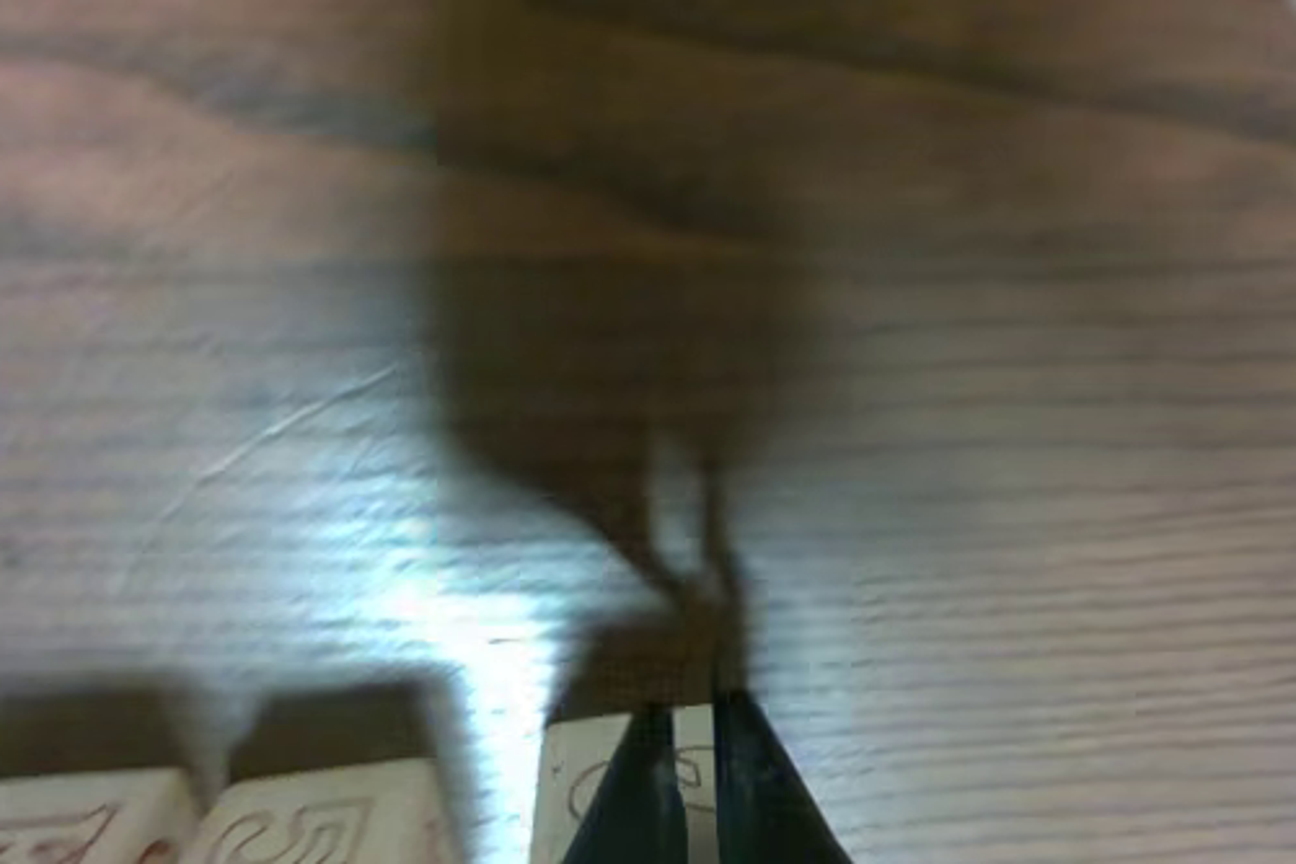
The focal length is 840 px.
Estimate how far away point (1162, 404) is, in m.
0.110
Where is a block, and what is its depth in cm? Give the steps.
Pixel: (319, 852)
Endpoints: (192, 845), (451, 845)
Span in the image = 451 - 192 = 259 px
Real span ≈ 3.3 cm
Depth = focal length * real span / span in the image = 840 * 3.3 / 259 = 10.7 cm
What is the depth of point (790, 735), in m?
0.123
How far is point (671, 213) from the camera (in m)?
0.097
